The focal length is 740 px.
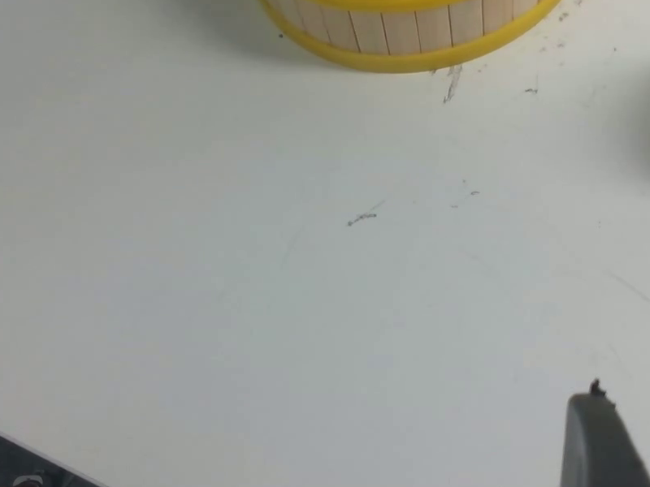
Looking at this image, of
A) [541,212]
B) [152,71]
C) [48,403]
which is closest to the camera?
[541,212]

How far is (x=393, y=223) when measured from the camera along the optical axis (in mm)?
404

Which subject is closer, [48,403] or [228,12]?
[48,403]

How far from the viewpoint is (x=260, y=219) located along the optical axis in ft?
1.398

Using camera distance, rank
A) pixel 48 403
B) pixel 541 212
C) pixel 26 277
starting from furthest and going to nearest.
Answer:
pixel 26 277 → pixel 48 403 → pixel 541 212

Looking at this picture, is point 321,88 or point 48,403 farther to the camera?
point 321,88

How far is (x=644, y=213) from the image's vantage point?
0.371 m

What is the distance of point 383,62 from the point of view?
43.7cm

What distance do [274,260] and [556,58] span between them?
0.199 metres

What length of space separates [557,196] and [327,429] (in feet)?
0.565

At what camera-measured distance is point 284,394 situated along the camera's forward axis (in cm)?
38.1

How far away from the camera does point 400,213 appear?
406 millimetres

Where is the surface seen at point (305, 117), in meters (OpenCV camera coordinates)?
(-0.012, -0.076, 0.447)

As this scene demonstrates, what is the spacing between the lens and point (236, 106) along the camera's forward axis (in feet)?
1.518

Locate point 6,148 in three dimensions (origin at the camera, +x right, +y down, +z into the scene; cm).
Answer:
(-20.3, -6.0, 49.4)

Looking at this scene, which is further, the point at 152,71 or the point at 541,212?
the point at 152,71

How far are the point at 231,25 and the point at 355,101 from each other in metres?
0.106

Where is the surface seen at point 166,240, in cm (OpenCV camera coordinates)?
(-9.1, -0.1, 43.6)

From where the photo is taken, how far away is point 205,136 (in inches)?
18.08

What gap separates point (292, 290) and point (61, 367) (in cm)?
13.5

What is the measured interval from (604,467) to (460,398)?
27.6 cm

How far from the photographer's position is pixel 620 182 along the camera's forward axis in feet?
1.251

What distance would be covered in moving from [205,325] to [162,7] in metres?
0.230
